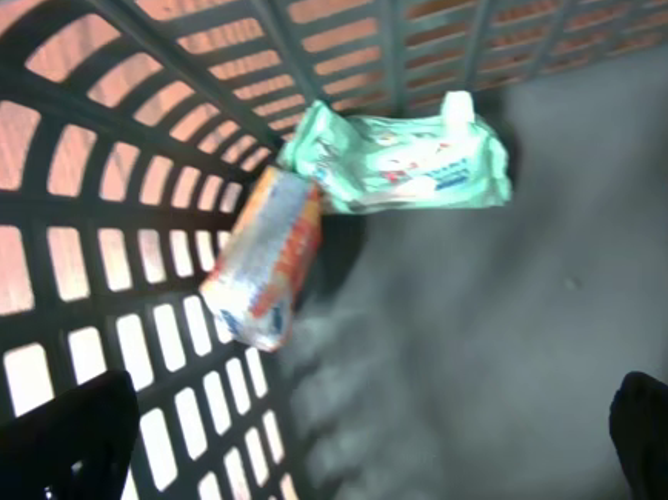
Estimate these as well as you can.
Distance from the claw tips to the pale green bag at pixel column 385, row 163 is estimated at 16.8 cm.
